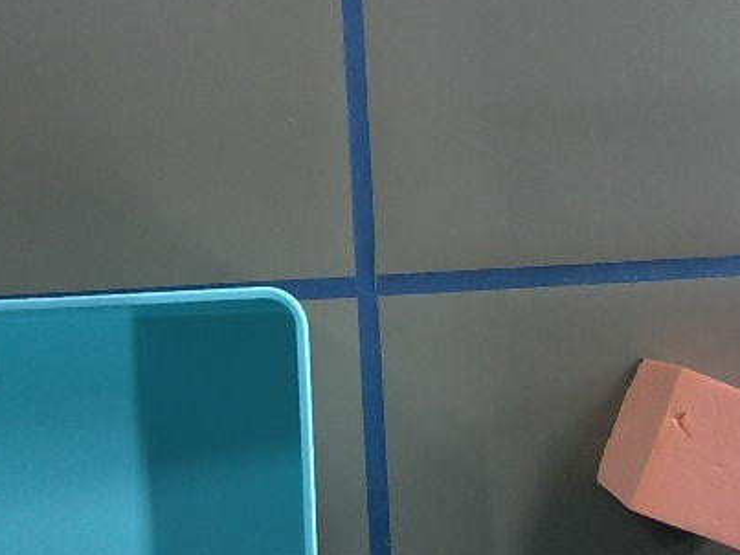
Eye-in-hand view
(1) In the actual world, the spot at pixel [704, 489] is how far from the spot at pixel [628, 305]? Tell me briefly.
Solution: Approximately 94 mm.
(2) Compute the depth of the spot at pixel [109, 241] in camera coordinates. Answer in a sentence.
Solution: I'd say 400 mm.
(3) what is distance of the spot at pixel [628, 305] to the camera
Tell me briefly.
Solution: 398 mm.
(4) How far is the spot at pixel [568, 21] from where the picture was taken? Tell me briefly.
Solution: Close to 399 mm.
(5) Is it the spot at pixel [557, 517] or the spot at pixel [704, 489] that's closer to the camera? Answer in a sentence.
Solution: The spot at pixel [704, 489] is closer.
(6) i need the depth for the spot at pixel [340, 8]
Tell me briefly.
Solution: Around 400 mm.
